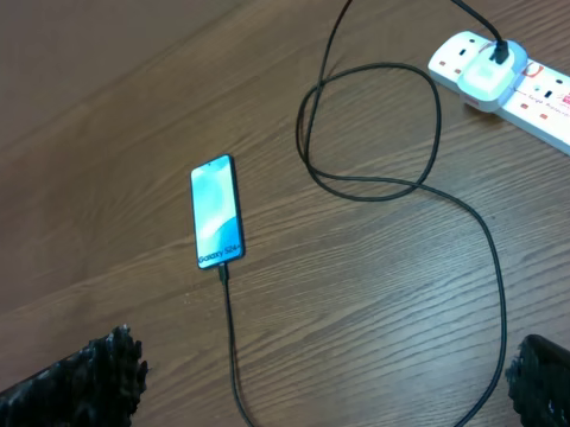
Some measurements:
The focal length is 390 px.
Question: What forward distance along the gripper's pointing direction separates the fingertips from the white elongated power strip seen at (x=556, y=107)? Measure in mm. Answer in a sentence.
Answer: The gripper's remaining advance to be level with the white elongated power strip seen at (x=556, y=107) is 325 millimetres.

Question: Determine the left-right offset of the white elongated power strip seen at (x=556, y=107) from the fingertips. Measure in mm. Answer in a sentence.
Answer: Relative to the jaws, the side-to-side position of the white elongated power strip seen at (x=556, y=107) is 223 millimetres right.

